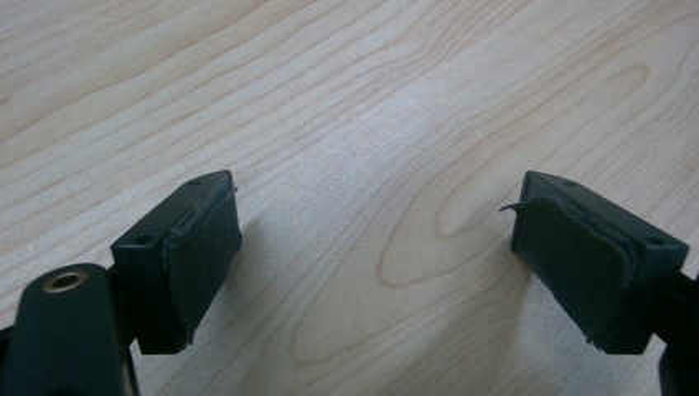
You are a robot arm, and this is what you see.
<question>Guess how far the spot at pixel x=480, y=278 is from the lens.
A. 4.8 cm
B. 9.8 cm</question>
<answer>B</answer>
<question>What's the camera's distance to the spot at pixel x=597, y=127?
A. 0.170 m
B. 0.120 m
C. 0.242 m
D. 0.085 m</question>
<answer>B</answer>
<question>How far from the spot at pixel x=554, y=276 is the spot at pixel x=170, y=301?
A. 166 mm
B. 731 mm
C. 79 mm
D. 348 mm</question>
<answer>C</answer>
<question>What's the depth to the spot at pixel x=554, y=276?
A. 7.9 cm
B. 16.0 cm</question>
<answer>A</answer>
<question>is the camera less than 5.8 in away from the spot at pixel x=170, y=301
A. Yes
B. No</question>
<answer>A</answer>
